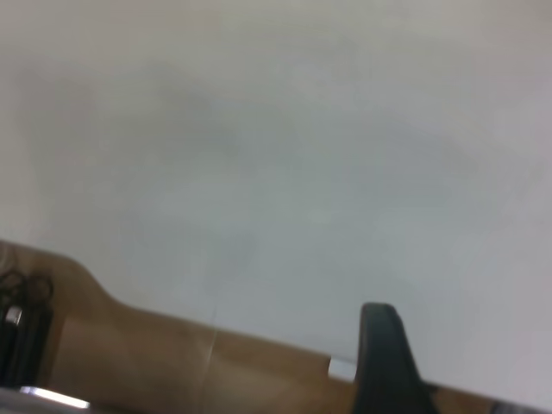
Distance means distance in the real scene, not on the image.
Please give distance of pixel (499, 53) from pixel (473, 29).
about 3.1 centimetres

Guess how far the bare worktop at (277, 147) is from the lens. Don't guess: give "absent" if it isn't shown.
about 43.6 centimetres

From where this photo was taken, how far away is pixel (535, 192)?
about 42.4 centimetres

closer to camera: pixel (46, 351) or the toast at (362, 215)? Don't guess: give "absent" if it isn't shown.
absent

